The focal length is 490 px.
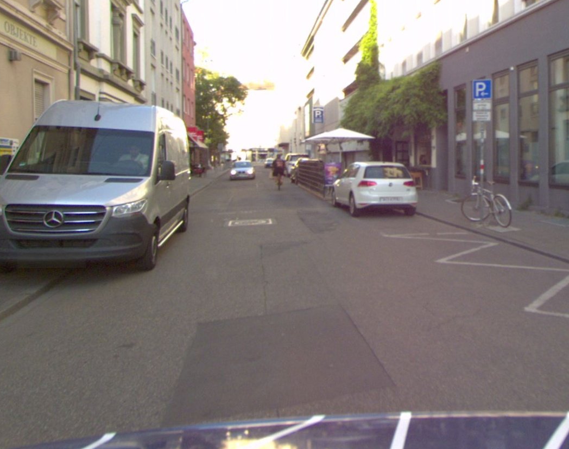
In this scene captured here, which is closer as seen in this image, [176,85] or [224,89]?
[176,85]

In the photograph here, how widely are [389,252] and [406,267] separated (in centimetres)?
129

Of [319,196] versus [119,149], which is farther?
[319,196]

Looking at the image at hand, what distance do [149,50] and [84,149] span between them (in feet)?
65.5

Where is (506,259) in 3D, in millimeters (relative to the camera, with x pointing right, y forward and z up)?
(3699, 7703, -623)

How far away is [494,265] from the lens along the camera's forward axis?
7.17 m

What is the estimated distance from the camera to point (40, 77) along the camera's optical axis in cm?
1401

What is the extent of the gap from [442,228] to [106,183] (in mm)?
7293

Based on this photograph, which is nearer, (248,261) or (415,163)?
(248,261)

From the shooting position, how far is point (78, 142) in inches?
325

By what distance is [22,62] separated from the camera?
42.7 feet

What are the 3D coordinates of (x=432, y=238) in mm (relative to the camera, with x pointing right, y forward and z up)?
(3123, 9956, -321)

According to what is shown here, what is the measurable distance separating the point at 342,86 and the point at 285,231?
28.2 m

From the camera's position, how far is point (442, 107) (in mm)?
17490

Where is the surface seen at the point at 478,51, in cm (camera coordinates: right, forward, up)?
(597, 1386, 529)

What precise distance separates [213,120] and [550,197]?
58878 millimetres

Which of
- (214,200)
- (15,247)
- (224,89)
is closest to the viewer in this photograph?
(15,247)

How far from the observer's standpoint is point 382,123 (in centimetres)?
2050

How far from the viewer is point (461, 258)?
25.5ft

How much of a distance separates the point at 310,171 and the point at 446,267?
15.4 meters

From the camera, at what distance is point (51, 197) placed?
7.24 meters

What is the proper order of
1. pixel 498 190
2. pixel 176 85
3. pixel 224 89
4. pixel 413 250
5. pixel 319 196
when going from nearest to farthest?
pixel 413 250 → pixel 498 190 → pixel 319 196 → pixel 176 85 → pixel 224 89

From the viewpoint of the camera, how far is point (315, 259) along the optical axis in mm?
8385
